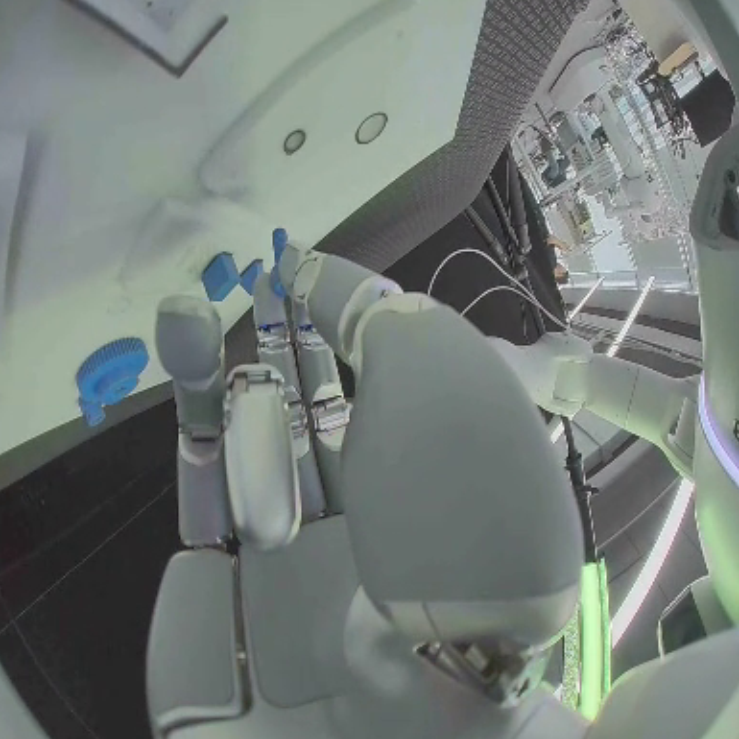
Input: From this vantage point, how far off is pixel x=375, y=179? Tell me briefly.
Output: Pixel x=375, y=179 lies at roughly 20.2 cm from the camera.
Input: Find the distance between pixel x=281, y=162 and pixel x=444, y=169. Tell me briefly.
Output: A string stretched from pixel x=281, y=162 to pixel x=444, y=169 would measure 24.0 cm.
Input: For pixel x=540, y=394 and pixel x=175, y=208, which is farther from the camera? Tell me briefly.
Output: Given pixel x=540, y=394 and pixel x=175, y=208, the farther one from the lens is pixel x=540, y=394.
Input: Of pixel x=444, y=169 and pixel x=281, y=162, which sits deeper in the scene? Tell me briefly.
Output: Of pixel x=444, y=169 and pixel x=281, y=162, the more distant from the viewpoint is pixel x=444, y=169.
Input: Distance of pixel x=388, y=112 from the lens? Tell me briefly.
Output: The distance between the lens and pixel x=388, y=112 is 12.9 cm.
